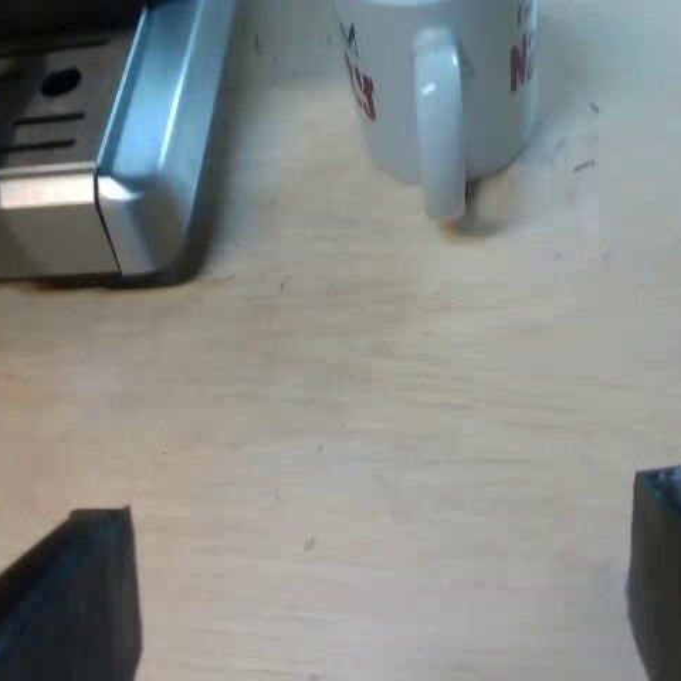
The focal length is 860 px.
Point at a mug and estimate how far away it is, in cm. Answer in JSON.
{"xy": [441, 85], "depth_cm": 31.1}
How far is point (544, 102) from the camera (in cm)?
40.5
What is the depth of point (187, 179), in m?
0.371
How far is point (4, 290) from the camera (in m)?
0.395
